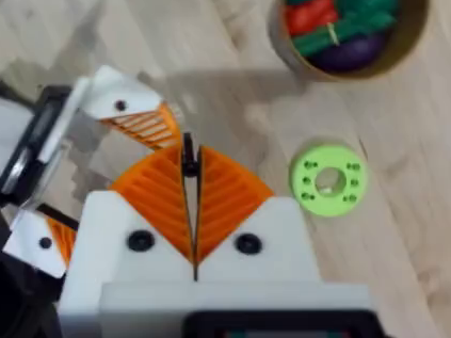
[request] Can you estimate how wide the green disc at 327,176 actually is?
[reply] 9.0 cm.
